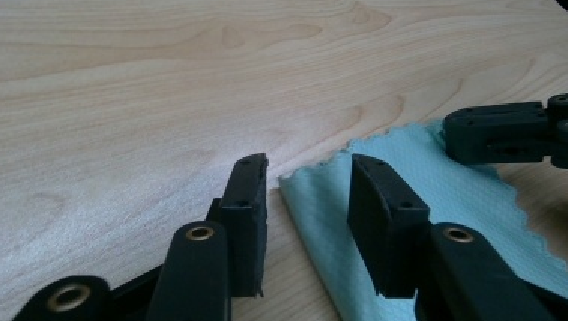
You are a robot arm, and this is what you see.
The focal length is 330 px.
[INFO] which nearer the surface at (x=498, y=246) vs the surface at (x=3, y=242): surface at (x=3, y=242)
[INFO] the surface at (x=190, y=101) camera range (inches): 5
[INFO] farther from lens, the surface at (x=403, y=216) or the surface at (x=69, y=180): surface at (x=69, y=180)
[INFO] the surface at (x=3, y=189) range from camera (inches): 4
[INFO] the surface at (x=2, y=93) depth (from camera) (inches): 4
